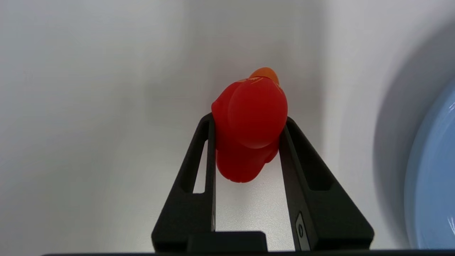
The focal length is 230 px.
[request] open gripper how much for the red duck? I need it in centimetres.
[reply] 3.3
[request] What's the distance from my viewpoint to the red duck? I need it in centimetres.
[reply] 10.0
